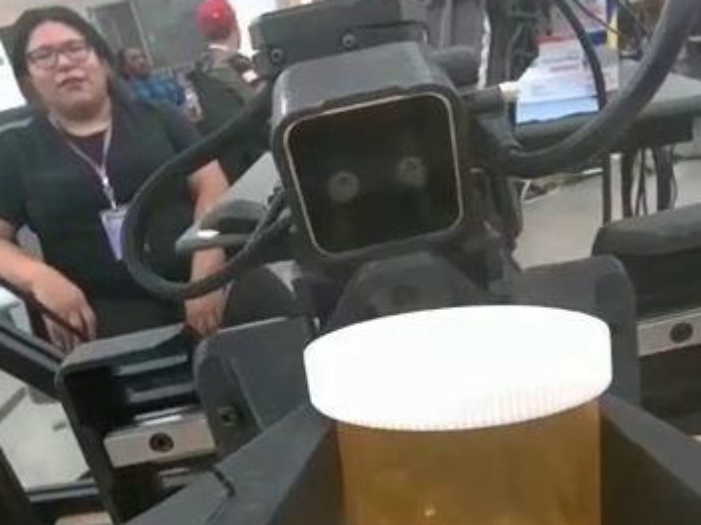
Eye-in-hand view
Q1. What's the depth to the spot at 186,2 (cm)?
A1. 358.8

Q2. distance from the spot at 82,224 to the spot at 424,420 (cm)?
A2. 141.3

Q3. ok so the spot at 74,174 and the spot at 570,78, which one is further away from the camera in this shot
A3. spot at 74,174

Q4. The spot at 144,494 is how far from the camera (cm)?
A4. 18.0

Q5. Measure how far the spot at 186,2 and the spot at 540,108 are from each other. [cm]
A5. 308.8

